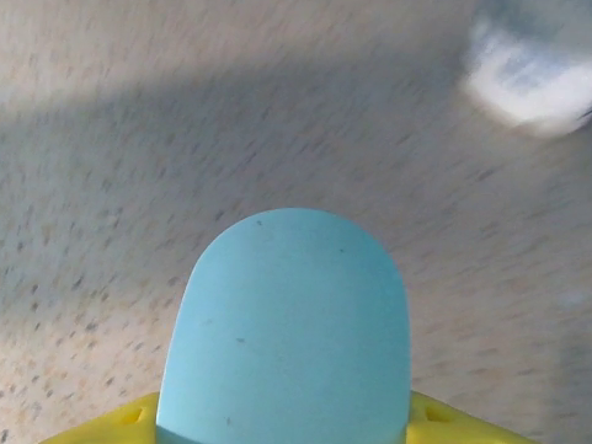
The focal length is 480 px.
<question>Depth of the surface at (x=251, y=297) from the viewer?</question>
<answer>around 0.083 meters</answer>
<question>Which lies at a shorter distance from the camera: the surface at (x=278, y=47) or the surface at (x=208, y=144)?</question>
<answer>the surface at (x=208, y=144)</answer>
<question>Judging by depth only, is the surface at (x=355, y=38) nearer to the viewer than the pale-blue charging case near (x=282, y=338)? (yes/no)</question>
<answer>no</answer>
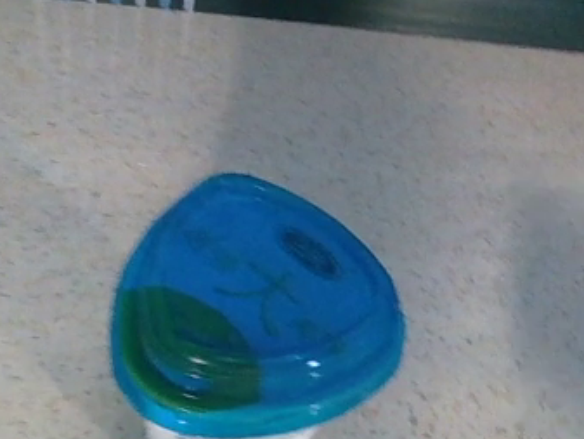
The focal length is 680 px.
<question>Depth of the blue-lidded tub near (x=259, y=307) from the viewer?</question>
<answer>around 0.223 meters</answer>
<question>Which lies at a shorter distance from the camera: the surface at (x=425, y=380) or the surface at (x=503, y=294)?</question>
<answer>the surface at (x=425, y=380)</answer>
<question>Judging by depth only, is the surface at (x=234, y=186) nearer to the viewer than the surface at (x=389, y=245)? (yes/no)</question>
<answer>yes</answer>
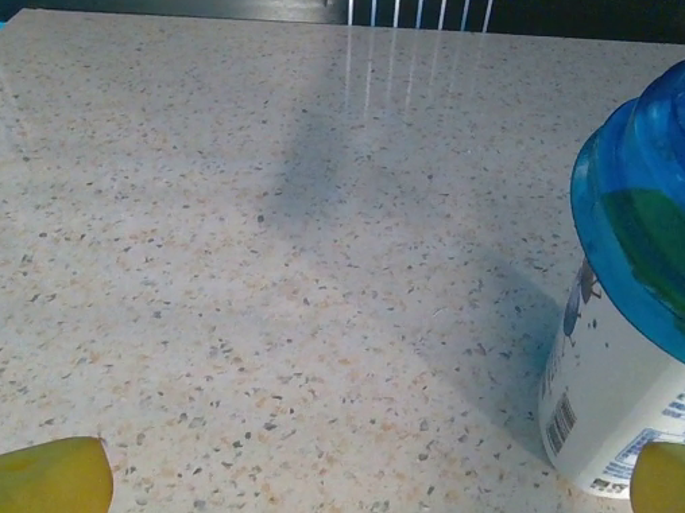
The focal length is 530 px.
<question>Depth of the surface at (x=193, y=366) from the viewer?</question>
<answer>around 0.197 meters</answer>
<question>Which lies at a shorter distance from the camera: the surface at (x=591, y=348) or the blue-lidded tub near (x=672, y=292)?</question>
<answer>the blue-lidded tub near (x=672, y=292)</answer>
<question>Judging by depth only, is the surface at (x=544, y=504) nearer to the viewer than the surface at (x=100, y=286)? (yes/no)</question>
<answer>yes</answer>
